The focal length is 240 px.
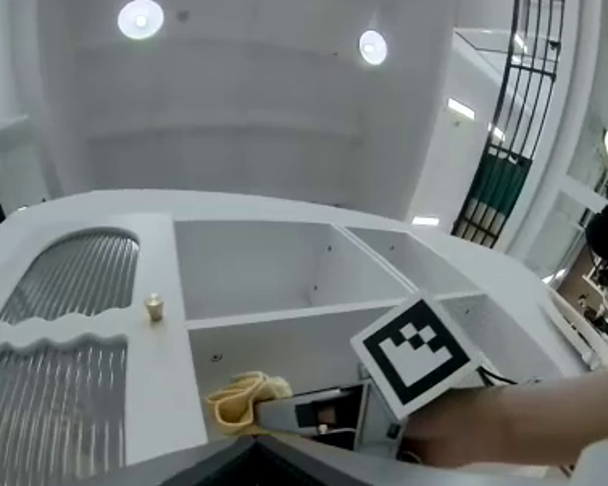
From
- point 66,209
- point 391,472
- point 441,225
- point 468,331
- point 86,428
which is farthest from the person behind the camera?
point 441,225

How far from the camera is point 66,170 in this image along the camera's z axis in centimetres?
227.6

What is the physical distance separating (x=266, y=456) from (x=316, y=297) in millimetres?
627

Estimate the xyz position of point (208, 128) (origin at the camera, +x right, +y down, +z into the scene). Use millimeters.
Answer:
(-1169, -1560, 3044)

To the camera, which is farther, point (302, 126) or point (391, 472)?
point (302, 126)

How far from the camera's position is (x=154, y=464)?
5.0 centimetres

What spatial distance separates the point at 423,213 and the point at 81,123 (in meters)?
5.57

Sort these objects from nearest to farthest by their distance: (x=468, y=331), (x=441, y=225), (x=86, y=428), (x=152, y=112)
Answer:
(x=86, y=428) < (x=468, y=331) < (x=152, y=112) < (x=441, y=225)

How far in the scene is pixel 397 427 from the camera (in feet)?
0.41

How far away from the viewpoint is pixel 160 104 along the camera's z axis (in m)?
2.65

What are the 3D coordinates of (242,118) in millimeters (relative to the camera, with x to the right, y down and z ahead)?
(-740, -1675, 3148)

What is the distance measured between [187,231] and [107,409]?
41.3 cm

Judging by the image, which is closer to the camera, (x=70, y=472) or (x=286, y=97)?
(x=70, y=472)

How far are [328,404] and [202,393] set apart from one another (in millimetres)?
220

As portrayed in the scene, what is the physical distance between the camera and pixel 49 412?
0.297 ft

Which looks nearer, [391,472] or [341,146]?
[391,472]

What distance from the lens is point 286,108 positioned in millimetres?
3259

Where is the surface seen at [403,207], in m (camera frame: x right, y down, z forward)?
(1.884, -0.709, 4.730)

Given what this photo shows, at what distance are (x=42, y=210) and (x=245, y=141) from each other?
2.58 m

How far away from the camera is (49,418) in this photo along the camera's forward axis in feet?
0.28

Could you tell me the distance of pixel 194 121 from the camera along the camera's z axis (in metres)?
2.93

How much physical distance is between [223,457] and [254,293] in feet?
1.85

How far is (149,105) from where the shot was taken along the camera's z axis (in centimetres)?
258.9
